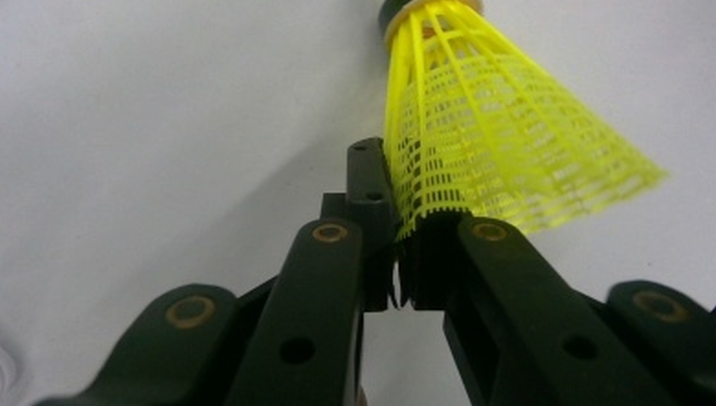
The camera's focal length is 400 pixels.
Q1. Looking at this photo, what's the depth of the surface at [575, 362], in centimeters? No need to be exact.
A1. I'd estimate 5 cm.

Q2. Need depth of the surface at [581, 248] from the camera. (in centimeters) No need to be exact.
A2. Maybe 13 cm.

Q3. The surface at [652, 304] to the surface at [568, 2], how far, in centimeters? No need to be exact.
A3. ~11 cm

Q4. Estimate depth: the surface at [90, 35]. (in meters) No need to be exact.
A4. The camera is 0.11 m from the surface at [90, 35].

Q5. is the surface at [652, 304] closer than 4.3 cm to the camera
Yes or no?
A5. No.

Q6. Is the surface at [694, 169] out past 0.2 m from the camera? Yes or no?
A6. No.

